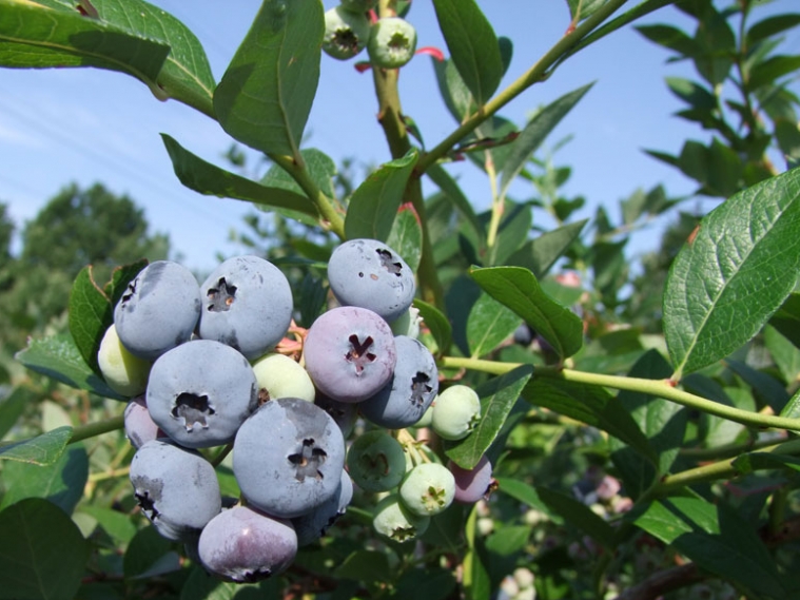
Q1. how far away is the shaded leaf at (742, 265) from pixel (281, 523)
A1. 101 mm

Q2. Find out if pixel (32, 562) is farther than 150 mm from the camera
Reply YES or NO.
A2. YES

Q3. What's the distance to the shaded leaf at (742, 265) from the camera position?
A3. 182 mm

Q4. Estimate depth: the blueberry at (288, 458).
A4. 151 mm

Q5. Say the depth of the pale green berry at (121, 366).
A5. 166 mm

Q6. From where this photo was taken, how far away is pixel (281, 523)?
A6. 159 mm

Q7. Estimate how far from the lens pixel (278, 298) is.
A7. 159 mm

